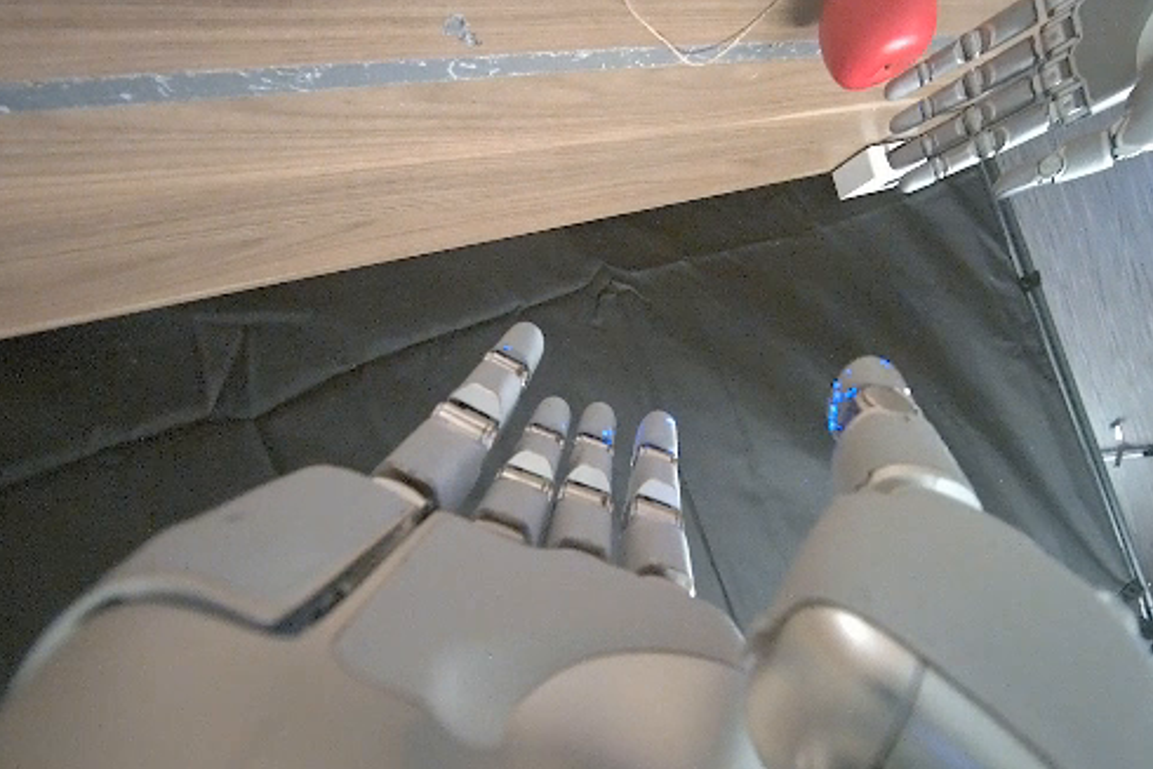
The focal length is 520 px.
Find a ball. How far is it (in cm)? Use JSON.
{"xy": [876, 27], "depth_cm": 34.4}
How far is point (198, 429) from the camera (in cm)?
47.0
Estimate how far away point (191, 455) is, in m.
0.466
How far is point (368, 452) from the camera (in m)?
0.517
